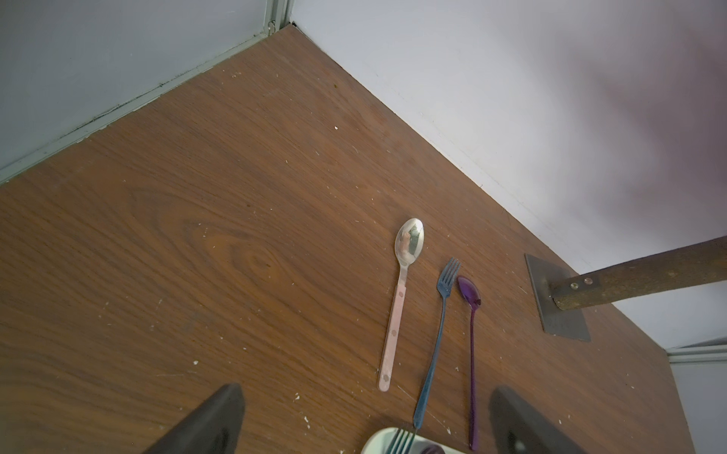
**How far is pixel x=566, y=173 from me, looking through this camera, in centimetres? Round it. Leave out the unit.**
48

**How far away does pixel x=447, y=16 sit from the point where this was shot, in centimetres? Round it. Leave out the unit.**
39

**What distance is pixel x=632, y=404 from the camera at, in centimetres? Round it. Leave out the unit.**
51

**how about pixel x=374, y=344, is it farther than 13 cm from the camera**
Yes.

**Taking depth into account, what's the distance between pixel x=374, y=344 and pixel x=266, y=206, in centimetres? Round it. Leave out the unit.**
20

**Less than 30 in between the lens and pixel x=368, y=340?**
Yes.

